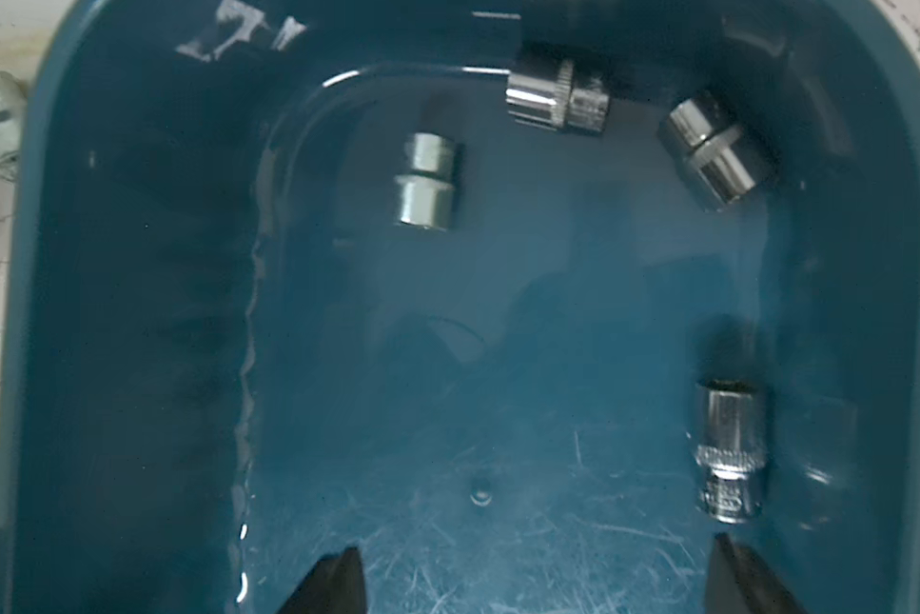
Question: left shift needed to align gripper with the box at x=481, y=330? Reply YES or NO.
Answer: YES.

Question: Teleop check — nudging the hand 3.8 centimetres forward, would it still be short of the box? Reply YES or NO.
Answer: YES.

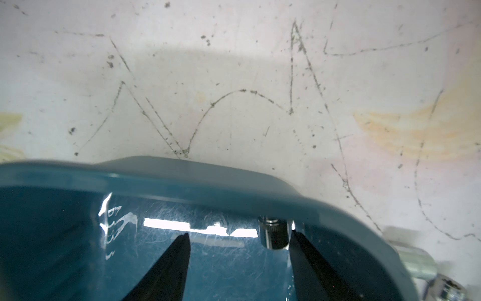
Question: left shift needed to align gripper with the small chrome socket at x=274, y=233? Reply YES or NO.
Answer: NO.

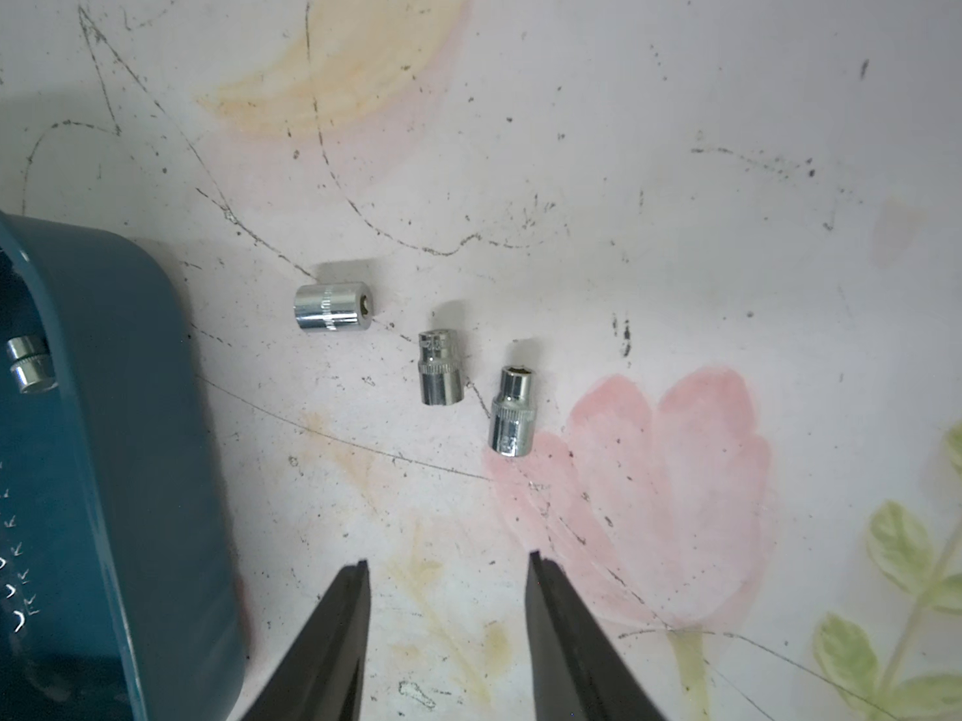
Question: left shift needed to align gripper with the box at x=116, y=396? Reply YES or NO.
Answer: YES.

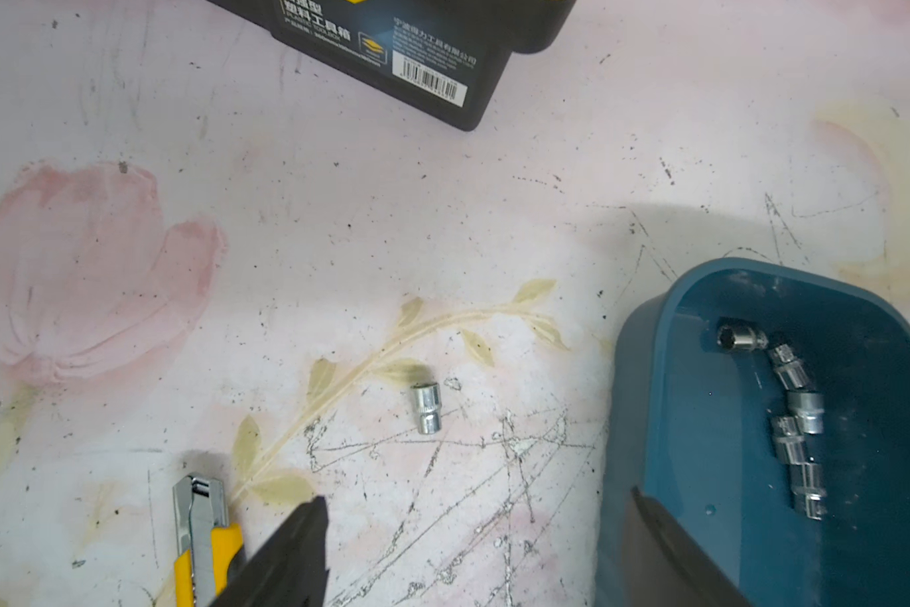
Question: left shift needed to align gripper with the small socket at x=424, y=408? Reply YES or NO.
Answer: YES.

